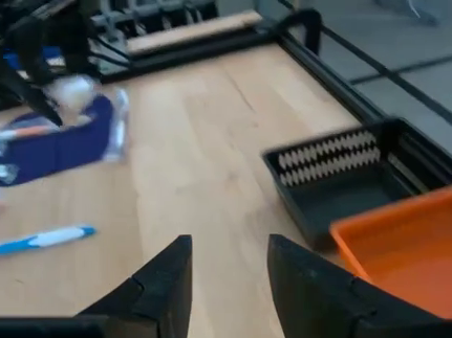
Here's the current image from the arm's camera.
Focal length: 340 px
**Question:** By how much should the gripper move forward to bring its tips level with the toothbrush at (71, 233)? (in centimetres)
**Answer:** 23.6cm more.

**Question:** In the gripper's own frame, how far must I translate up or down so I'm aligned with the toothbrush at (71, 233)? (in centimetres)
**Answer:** The TCP, moving up or down in the gripper frame to center on the toothbrush at (71, 233), needs to go 11.9cm down.

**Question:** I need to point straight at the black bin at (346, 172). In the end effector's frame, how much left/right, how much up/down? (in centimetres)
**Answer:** The in-plane displacement from the gripper axis to the black bin at (346, 172) amounts to 15.6cm right and 5.7cm down.

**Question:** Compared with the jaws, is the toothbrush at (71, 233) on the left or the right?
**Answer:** Should be left.

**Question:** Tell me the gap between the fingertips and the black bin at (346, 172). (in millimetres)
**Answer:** The fingertips are 312mm from the black bin at (346, 172).

